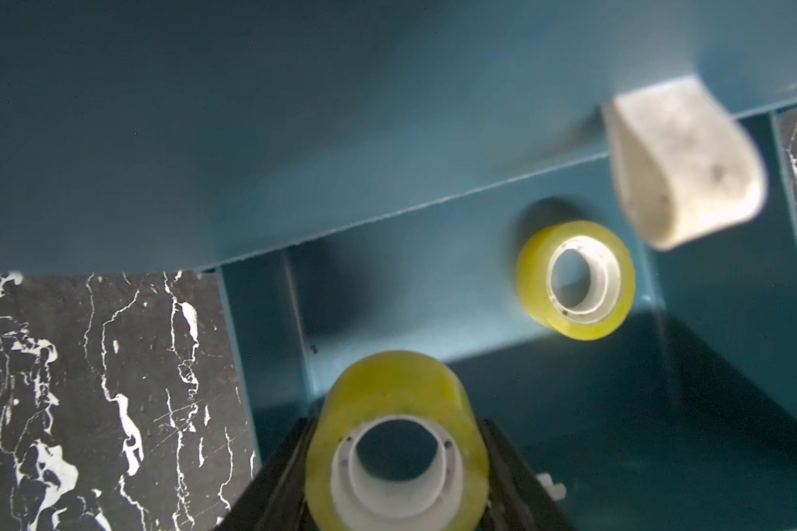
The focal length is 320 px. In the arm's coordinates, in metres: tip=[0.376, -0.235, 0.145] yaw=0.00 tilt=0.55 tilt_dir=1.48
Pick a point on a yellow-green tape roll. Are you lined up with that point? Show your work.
Yellow-green tape roll: pixel (429, 509)
Where the gripper would land: (388, 345)
Offset right in the picture ≈ 0.006 m
Offset up in the picture ≈ -0.010 m
Picture right, in the arm's axes = (cos(yaw), sin(yaw)) = (cos(0.00), sin(0.00)) = (1.000, 0.000)
Picture up, in the arm's axes = (-sin(yaw), cos(yaw)) = (0.000, 1.000)
Move = offset right × picture right + offset up × picture up = 0.006 × (1.000, 0.000) + (-0.010) × (0.000, 1.000) = (0.006, -0.010) m
Target = tip + move = (0.376, -0.235) + (0.006, -0.010) = (0.382, -0.245) m
Distance to move = √(0.006² + (-0.010)²) = 0.012 m
Lined up (within 0.02 m)? 0.012 < 0.02, so yes
